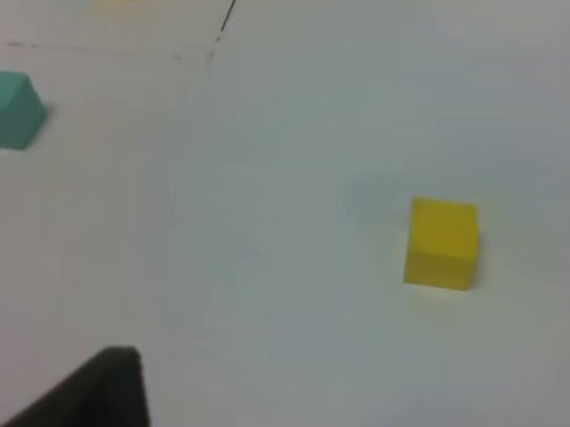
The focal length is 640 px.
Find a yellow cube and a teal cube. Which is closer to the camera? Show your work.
Yellow cube: pixel (442, 251), depth ≈ 37.6 cm
Teal cube: pixel (22, 108), depth ≈ 45.9 cm
Depths: 37.6 < 45.9
Answer: yellow cube
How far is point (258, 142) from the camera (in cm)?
47.6
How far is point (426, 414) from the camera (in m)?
0.350
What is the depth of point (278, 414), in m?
0.348
